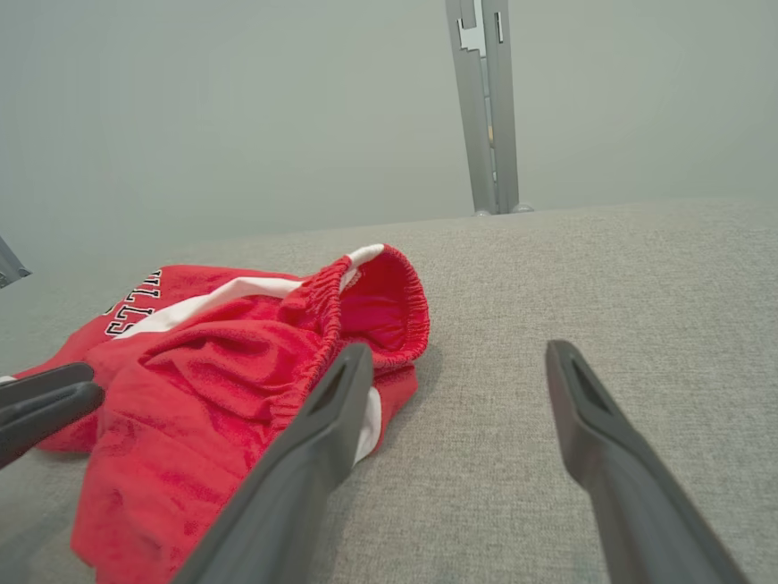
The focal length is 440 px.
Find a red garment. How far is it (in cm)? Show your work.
Pixel: (209, 351)
Endpoints: (79, 501), (405, 257)
Size in the image = sqrt((405 - 79)**2 + (501 - 257)**2) = 407 px
Actual size ~ 15.5 cm
Distance from the camera = focal length * actual size / size in the image = 440 * 15.5 / 407 = 16.8 cm
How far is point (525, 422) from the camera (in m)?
0.20
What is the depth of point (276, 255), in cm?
40.1
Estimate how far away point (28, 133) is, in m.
0.73
